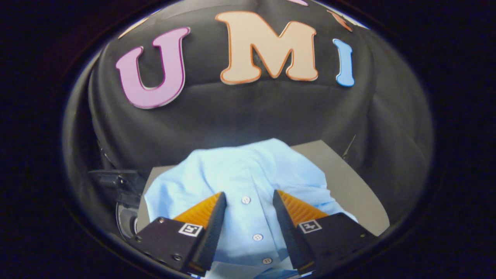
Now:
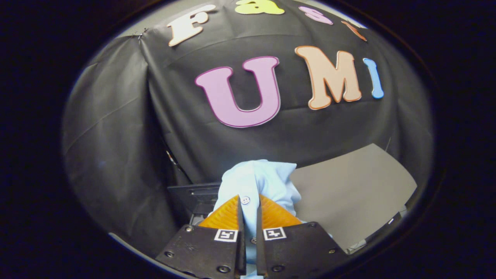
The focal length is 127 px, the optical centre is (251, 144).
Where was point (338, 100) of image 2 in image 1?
[275, 75]
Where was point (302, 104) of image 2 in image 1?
[216, 77]
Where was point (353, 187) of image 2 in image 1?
hidden
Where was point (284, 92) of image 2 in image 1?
[191, 63]
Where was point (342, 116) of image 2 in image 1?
[283, 98]
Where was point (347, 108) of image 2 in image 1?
[292, 89]
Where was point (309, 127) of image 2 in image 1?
[224, 110]
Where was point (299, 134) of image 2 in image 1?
[211, 119]
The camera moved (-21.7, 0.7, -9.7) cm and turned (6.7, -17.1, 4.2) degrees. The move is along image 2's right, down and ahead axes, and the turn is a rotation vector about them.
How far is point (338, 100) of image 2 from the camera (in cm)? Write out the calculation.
Match in image 1: (275, 75)
Lens distortion: too large to triangulate
Depth ≈ 41.4 cm
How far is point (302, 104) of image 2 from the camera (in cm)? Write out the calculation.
Match in image 1: (216, 77)
Lens distortion: too large to triangulate
Depth ≈ 43.7 cm
